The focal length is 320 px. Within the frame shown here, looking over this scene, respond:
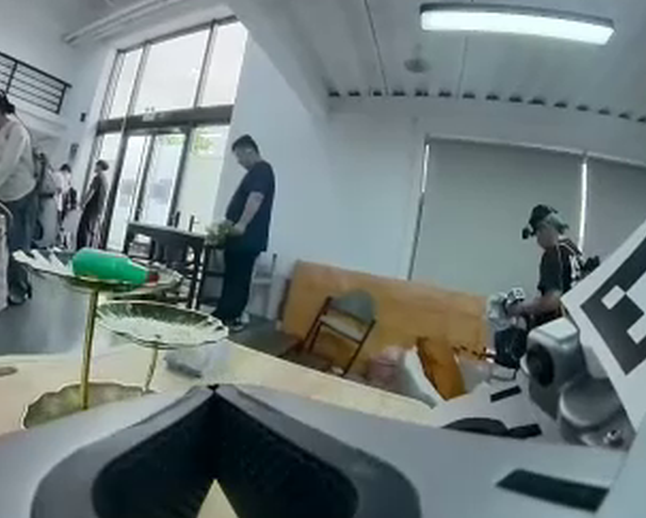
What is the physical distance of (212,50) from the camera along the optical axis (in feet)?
13.449

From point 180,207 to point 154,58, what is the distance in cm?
279.1

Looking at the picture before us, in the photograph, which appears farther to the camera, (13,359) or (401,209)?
(401,209)

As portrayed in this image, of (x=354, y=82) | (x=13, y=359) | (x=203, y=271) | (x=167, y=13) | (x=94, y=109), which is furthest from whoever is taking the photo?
(x=94, y=109)

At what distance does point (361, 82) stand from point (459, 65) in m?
0.991

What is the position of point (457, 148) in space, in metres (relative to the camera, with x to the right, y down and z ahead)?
(1.504, -1.158, 3.524)

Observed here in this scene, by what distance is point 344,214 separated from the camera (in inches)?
141.74

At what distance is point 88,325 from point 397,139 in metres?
3.683

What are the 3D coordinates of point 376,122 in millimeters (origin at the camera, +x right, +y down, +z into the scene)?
(645, -1485, 3545)

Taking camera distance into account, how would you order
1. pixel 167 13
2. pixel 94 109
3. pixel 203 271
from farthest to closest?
1. pixel 94 109
2. pixel 167 13
3. pixel 203 271

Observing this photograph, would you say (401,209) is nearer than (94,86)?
Yes

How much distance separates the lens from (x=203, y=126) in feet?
13.504

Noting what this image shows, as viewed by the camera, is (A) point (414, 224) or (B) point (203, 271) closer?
(B) point (203, 271)

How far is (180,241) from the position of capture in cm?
250.9

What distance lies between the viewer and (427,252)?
3.564 metres

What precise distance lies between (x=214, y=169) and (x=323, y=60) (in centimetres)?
205.3

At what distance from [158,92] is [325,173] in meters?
3.105

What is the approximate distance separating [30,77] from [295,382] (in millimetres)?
6849

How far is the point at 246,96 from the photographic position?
3.782 metres

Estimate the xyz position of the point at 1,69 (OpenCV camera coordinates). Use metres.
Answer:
(-5.169, -3.326, 3.060)

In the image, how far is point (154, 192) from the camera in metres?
4.192

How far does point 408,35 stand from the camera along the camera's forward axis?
236.1 centimetres

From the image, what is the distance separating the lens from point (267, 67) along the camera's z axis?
3.727 m
